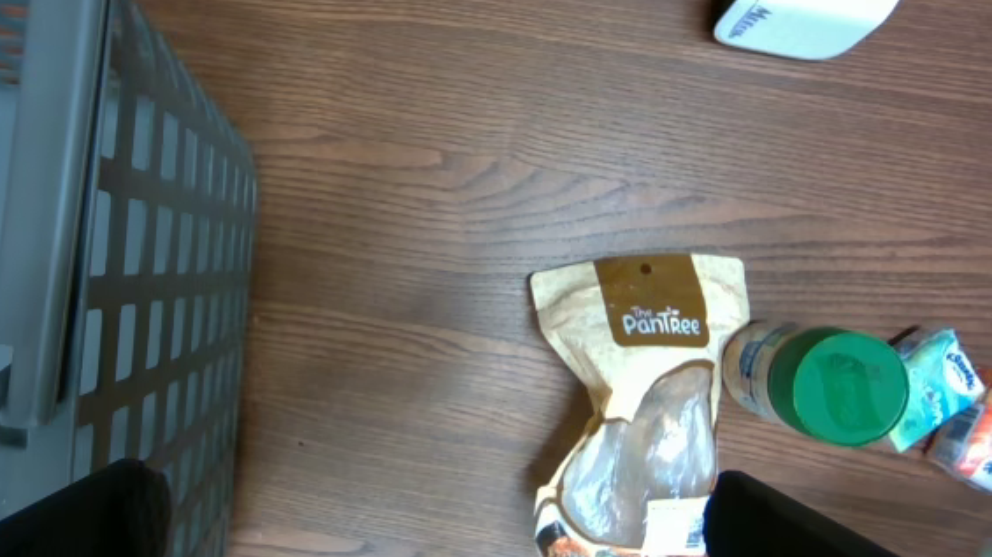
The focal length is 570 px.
Q: width check, the green cap vs 0.03 meters: is it wider
A: yes
Q: Distance, the grey basket at (x=65, y=195) to the green cap at (x=838, y=371) in metres? Roughly is fine. Tell me briefly.
A: They're about 0.37 meters apart.
